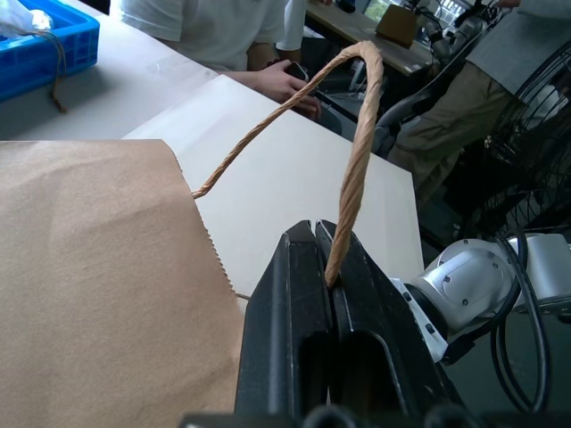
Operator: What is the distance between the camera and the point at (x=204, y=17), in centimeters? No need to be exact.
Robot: ~69 cm
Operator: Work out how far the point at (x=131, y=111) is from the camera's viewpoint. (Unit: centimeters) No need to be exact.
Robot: ~41 cm
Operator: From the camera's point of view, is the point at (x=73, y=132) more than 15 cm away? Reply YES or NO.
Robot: YES
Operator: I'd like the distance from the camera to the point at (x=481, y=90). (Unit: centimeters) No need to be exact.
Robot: ~112 cm
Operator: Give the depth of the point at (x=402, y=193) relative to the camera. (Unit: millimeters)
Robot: ~549 mm
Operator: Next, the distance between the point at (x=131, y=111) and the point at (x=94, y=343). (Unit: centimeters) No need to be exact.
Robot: ~36 cm
